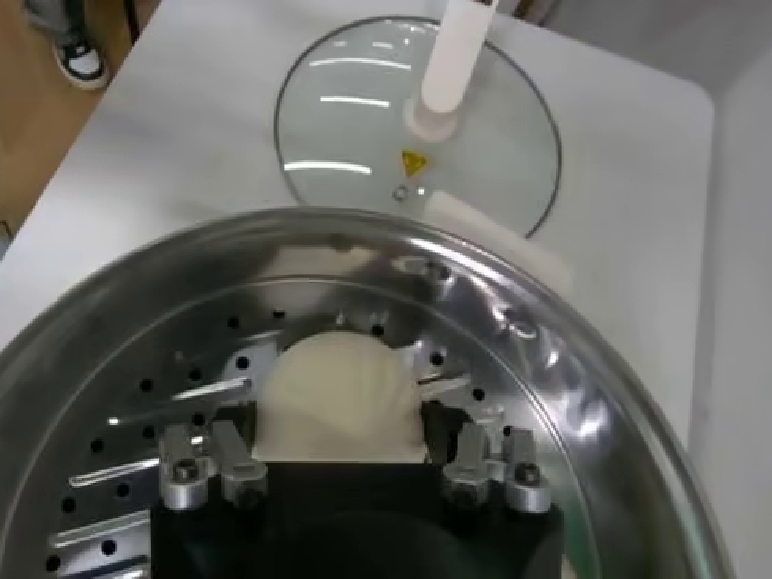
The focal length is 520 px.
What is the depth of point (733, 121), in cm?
52.9
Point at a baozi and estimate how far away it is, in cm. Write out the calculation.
Pixel: (337, 394)
Edges: (259, 397), (419, 397)
Apparent size = 419 − 259 = 160 px
Physical size ≈ 7.3 cm
Distance from the camera = focal length × physical size / apparent size = 520 × 7.3 / 160 = 23.7 cm
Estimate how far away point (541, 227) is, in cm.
49.4
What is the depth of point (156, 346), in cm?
25.6
